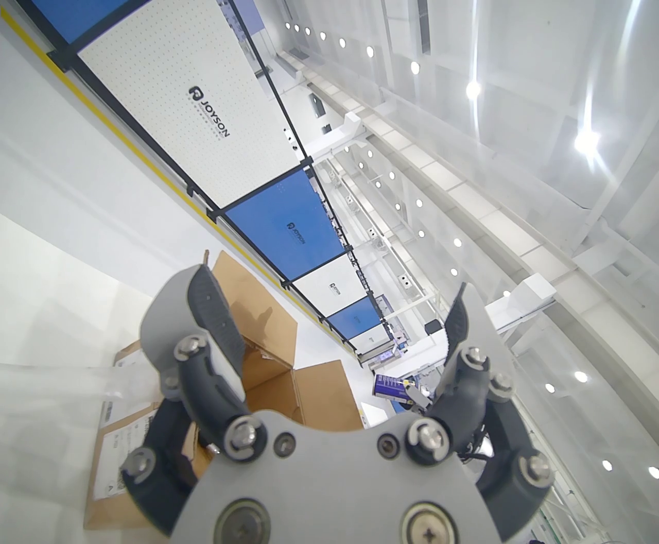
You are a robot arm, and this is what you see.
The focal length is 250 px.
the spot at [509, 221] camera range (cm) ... 535.4
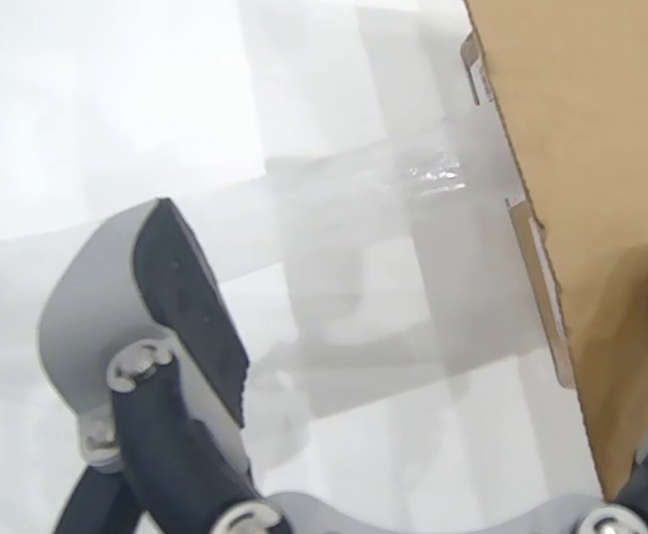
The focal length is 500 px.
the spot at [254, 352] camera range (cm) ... 24.5
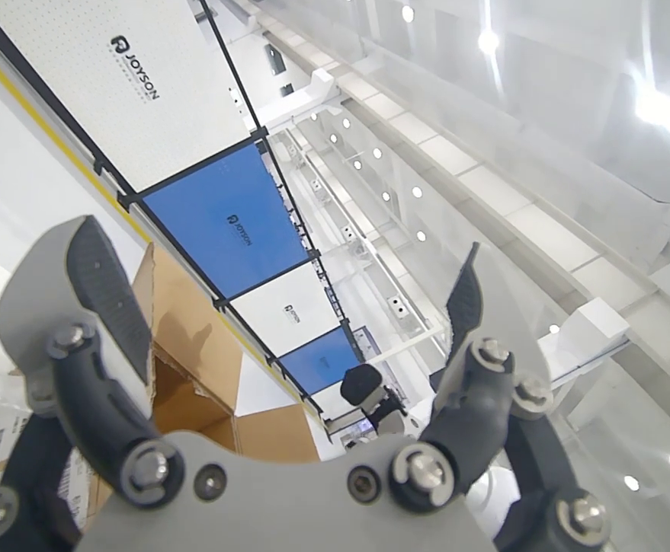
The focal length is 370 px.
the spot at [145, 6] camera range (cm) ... 166.5
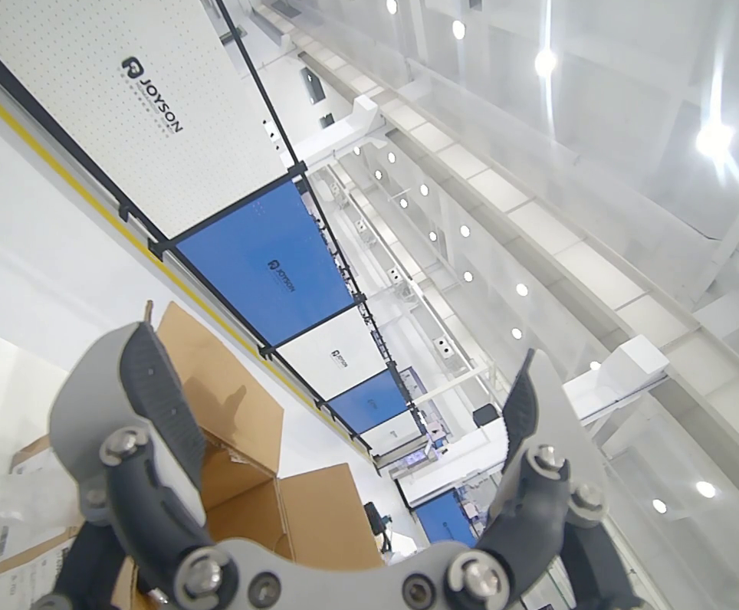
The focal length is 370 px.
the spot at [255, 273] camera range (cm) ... 287.3
